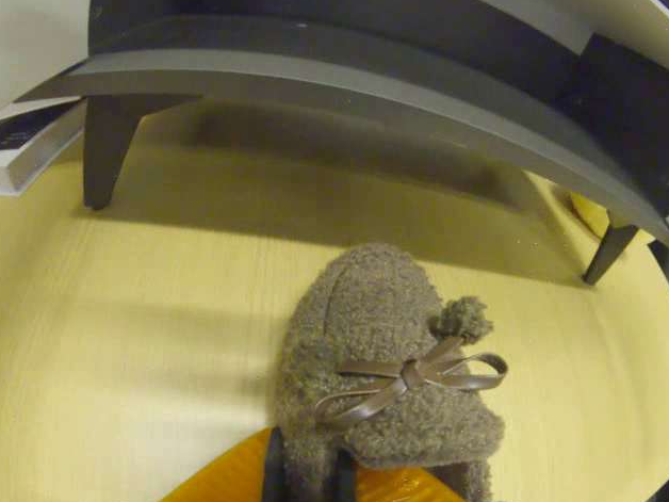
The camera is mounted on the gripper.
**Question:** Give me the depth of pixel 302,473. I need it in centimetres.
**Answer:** About 8.7 centimetres from the camera.

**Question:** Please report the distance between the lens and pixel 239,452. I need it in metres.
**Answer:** Somewhere near 0.095 metres.

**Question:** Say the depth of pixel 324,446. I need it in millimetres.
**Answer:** About 91 millimetres.

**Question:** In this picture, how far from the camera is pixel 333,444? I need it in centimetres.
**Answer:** Estimated at 9.1 centimetres.

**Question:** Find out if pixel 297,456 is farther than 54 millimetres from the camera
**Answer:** yes

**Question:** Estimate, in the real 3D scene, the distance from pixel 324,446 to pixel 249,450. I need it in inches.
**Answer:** approx 1.1 inches

